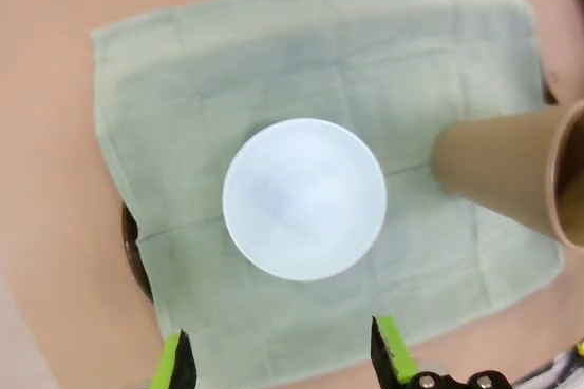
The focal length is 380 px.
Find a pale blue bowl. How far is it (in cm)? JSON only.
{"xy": [304, 198], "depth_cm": 28.4}
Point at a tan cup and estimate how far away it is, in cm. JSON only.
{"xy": [524, 180], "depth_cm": 18.0}
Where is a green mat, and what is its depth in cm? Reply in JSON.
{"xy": [198, 55], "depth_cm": 27.7}
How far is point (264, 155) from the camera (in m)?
0.268
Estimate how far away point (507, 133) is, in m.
0.206
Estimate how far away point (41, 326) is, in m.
0.327
